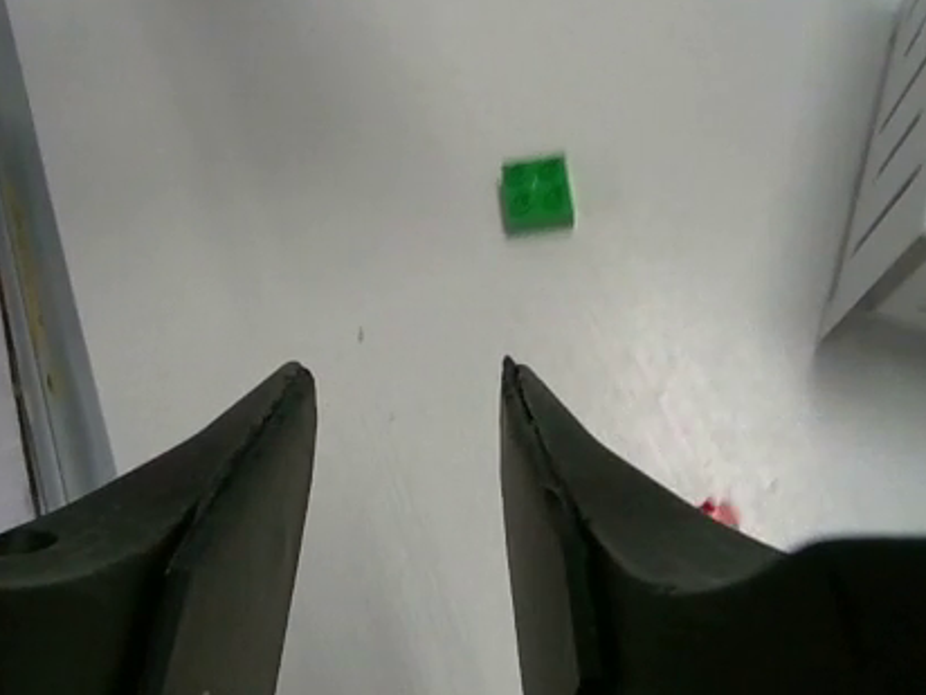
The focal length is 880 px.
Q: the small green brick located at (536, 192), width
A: About 3.2 cm.
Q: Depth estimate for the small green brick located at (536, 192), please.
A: Looks like 42.7 cm.
